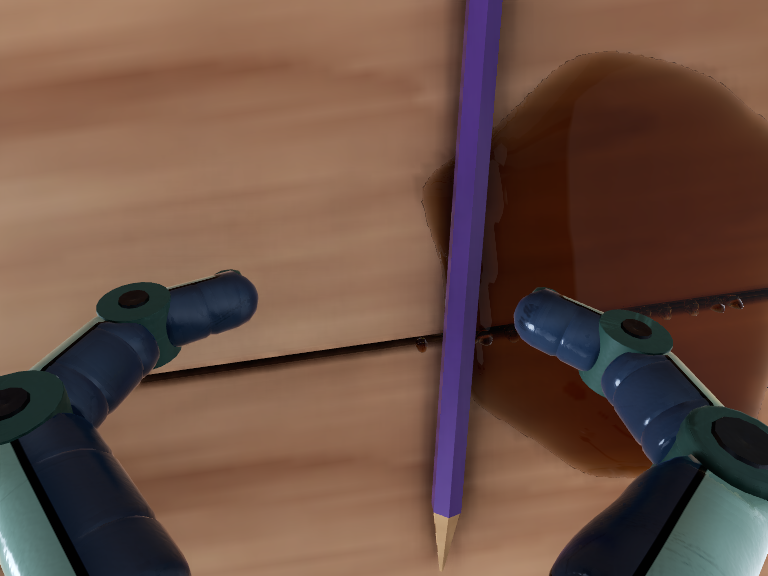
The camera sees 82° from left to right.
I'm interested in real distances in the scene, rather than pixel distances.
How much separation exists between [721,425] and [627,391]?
1.2cm

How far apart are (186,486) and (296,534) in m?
0.031

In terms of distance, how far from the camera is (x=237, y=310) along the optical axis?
7.7 cm

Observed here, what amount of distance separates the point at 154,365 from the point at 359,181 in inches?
2.31

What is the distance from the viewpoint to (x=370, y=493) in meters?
0.116

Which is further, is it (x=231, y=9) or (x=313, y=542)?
(x=313, y=542)

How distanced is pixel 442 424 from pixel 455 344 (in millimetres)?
20

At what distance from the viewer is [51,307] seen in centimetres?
10.6

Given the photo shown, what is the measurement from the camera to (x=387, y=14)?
9.8 centimetres

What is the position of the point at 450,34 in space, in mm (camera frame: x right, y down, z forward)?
(15, -57, 99)

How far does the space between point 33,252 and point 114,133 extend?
0.112 feet

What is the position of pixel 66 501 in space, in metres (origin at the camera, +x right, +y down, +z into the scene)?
(-0.031, 0.021, 0.043)

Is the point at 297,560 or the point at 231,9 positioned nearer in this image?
the point at 231,9

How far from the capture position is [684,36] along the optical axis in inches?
3.97

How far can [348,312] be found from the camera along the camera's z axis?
4.27 inches

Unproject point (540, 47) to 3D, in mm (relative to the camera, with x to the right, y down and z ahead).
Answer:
(35, -54, 100)

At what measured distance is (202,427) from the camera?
0.368 feet

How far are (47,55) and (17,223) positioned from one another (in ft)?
0.125

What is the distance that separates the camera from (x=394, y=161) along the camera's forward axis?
0.103 metres

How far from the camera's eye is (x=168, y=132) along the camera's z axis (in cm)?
10.1
